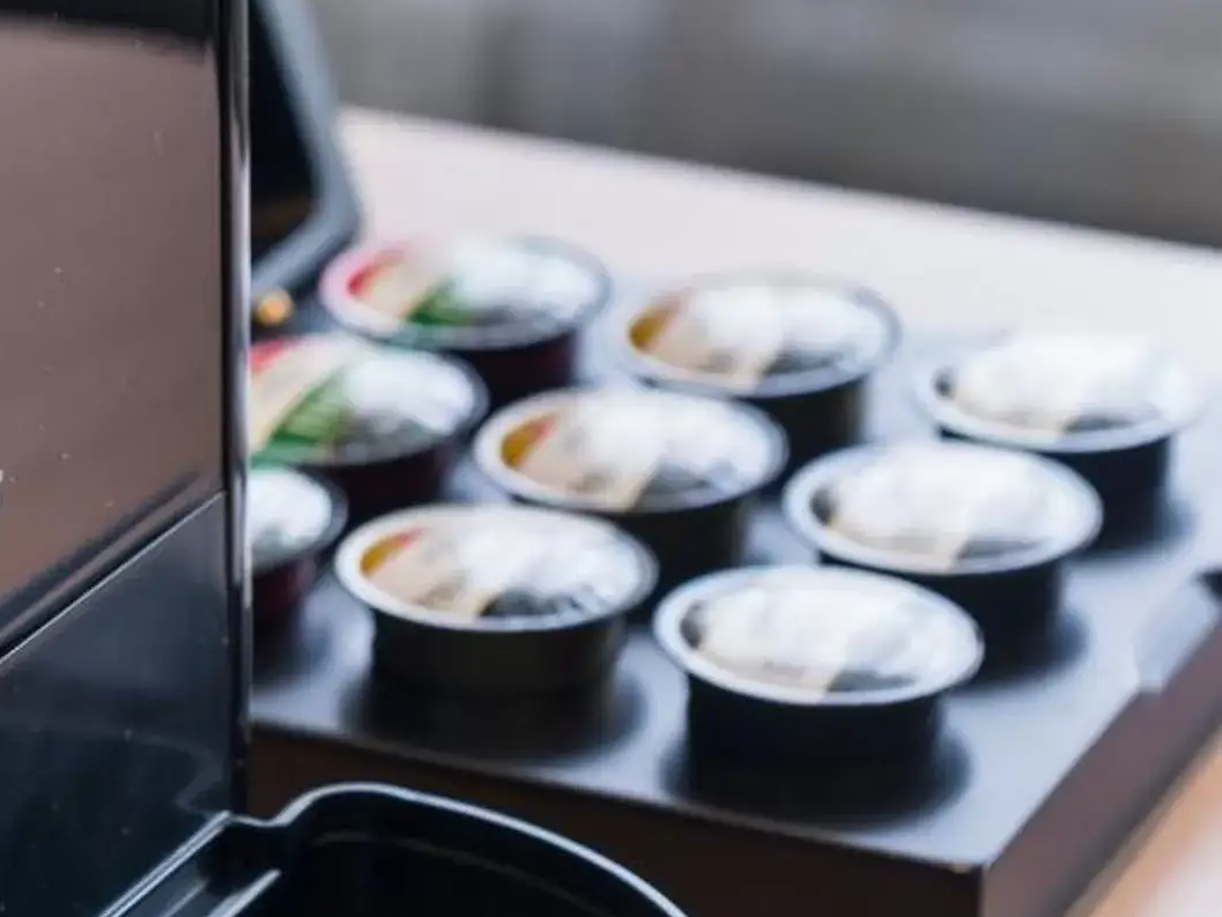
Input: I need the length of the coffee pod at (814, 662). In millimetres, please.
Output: 44 mm.
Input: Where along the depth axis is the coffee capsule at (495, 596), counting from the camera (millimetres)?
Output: 953 mm.
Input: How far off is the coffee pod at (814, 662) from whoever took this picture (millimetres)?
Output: 929 mm.
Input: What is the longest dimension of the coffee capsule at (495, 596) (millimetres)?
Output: 43 mm.
